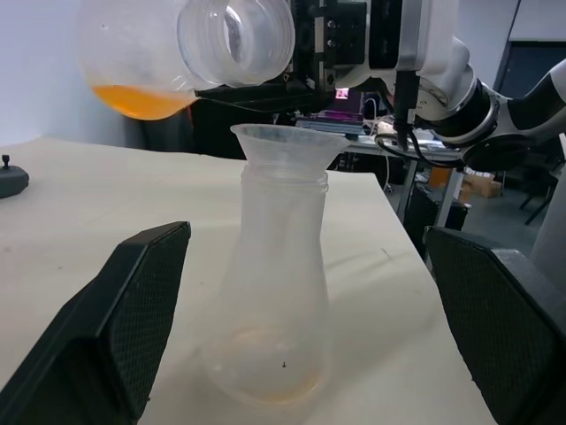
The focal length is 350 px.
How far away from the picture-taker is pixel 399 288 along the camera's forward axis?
319mm

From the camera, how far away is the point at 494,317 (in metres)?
0.068

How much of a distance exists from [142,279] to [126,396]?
0.83 inches

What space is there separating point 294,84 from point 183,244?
0.121 m

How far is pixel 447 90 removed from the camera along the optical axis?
29.2cm

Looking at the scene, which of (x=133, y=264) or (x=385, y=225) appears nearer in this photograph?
(x=133, y=264)

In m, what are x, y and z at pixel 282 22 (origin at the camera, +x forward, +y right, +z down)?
(0.168, 0.001, -0.092)

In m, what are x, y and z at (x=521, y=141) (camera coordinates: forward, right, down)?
(0.336, 0.234, -0.070)

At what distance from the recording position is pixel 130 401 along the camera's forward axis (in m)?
0.064

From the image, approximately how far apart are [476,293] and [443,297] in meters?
0.017

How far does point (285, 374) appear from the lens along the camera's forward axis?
0.207 metres

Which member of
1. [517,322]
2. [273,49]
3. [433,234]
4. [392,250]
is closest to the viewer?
[517,322]

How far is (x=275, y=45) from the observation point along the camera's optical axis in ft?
0.558

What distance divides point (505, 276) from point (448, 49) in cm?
14.6

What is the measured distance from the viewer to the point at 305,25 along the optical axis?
18.0cm

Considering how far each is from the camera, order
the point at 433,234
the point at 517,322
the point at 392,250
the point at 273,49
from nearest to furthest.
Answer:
the point at 517,322 → the point at 433,234 → the point at 273,49 → the point at 392,250

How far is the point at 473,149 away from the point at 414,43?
22.4cm

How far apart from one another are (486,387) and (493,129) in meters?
0.329

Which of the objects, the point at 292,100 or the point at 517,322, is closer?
the point at 517,322

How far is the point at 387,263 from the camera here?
14.40 inches

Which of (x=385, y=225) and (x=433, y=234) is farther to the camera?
(x=385, y=225)

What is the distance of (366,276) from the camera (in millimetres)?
335

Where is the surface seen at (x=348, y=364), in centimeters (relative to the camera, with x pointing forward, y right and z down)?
(22.0, 4.3, 9.6)
